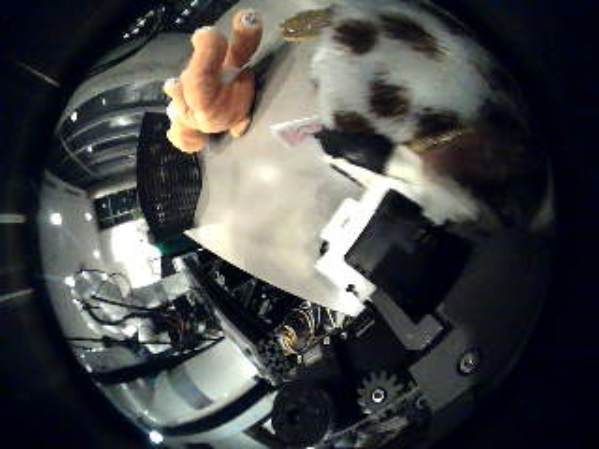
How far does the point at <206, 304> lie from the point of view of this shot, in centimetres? Depth: 33.6 centimetres.
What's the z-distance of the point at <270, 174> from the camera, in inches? Around 5.3 inches.
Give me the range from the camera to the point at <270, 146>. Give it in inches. It's about 5.0 inches away.
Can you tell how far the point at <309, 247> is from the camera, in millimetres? 126 millimetres from the camera.
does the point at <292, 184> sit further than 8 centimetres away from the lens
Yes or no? yes
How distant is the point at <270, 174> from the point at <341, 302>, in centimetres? About 14.1 centimetres.
